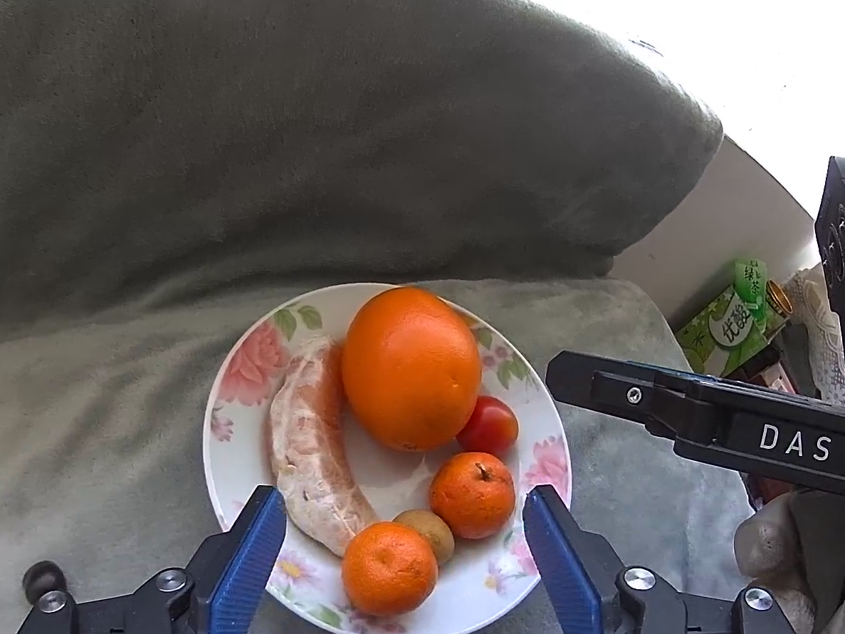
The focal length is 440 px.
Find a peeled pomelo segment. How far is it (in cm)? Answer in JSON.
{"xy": [310, 453], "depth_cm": 17.3}
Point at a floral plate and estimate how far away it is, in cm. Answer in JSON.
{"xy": [243, 467], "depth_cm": 17.4}
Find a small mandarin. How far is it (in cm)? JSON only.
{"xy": [389, 568], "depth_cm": 14.6}
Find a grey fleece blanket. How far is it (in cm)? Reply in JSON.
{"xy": [58, 446], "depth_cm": 16.2}
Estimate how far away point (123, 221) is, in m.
0.189
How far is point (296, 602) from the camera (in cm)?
14.6
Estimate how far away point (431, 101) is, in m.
0.195
